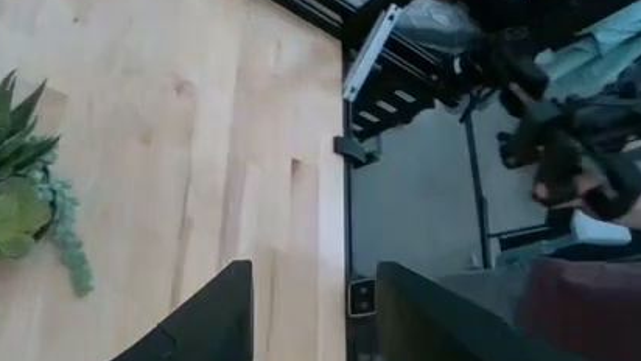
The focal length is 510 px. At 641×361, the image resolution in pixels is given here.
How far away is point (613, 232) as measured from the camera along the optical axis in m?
1.340

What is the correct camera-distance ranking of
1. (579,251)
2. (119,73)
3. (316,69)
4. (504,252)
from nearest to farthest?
(119,73) → (316,69) → (579,251) → (504,252)

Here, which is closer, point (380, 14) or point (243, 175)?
point (243, 175)

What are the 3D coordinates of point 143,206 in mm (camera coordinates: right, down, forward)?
(-178, 26, 490)

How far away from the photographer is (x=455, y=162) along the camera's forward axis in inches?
104.81

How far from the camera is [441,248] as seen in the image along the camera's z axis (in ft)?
7.588

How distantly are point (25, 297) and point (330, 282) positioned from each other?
347 millimetres

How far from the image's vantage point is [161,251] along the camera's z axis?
0.484 metres

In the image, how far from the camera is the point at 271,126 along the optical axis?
651 mm

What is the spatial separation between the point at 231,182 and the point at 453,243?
6.471ft

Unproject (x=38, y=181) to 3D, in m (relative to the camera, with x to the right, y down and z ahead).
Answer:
(-0.211, 0.000, 0.355)

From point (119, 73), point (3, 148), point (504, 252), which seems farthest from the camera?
point (504, 252)

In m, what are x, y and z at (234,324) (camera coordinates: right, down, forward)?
(-0.013, 0.022, 0.077)

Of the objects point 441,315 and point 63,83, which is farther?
point 63,83

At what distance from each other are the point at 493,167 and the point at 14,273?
9.223ft

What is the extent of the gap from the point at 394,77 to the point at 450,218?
1655 mm

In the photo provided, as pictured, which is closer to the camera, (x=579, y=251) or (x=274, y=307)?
(x=274, y=307)

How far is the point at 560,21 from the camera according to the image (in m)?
1.465

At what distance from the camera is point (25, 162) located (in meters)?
0.344

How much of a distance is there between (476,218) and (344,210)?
206.0 centimetres

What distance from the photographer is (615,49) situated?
1648 mm

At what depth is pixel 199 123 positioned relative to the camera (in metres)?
0.576

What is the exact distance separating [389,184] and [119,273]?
72.70 inches
